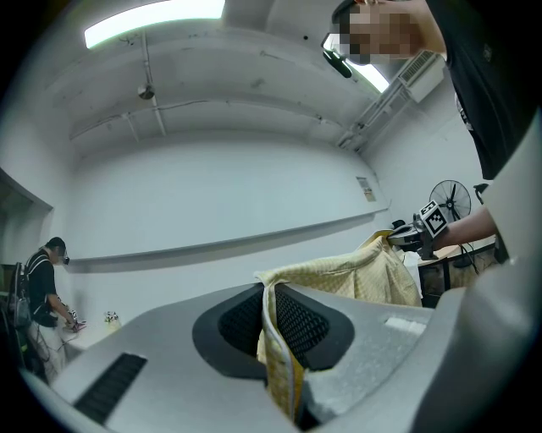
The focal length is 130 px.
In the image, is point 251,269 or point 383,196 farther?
point 383,196

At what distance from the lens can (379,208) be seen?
2.124 meters

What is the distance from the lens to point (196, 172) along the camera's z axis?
1.283 m

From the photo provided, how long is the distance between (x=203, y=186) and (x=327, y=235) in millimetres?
1619

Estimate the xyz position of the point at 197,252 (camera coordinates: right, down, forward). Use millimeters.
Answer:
(-720, 348, 1134)

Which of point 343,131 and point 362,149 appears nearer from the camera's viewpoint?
point 343,131

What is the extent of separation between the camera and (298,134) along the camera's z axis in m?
2.071

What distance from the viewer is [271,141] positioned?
5.893 ft

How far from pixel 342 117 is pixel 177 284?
12.000 ft

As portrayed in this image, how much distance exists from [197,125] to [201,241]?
164.0 centimetres

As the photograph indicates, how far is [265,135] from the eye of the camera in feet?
5.962

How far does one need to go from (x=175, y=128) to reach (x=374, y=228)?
3.637 meters

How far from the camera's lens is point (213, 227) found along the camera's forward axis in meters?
1.159

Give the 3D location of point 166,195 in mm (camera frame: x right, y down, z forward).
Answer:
(-1086, -223, 1104)

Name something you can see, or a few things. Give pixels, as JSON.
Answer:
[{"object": "cloth", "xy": [275, 339]}]

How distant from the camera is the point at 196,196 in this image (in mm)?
1203

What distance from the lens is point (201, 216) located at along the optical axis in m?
1.154

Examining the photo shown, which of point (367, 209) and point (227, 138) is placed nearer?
point (227, 138)
